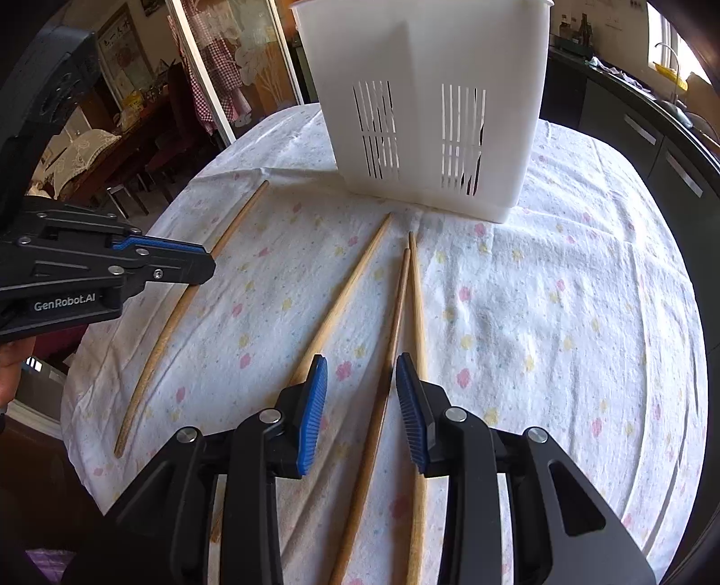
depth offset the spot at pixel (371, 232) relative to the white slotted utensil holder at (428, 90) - 7.3cm
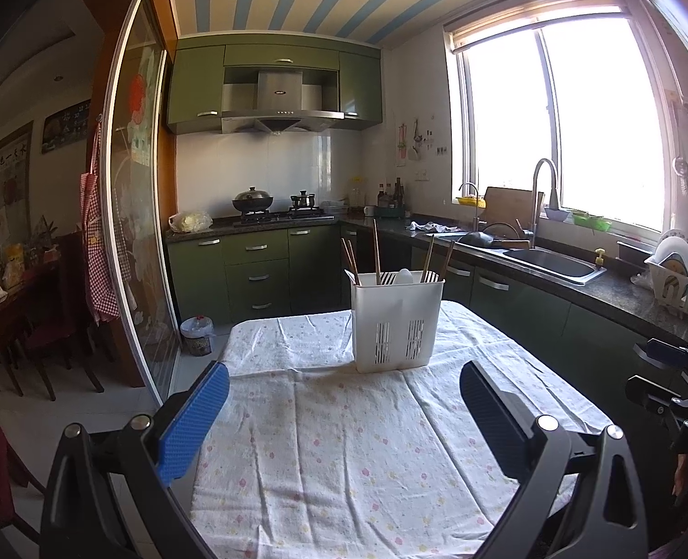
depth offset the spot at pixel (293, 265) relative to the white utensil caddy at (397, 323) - 160.7cm
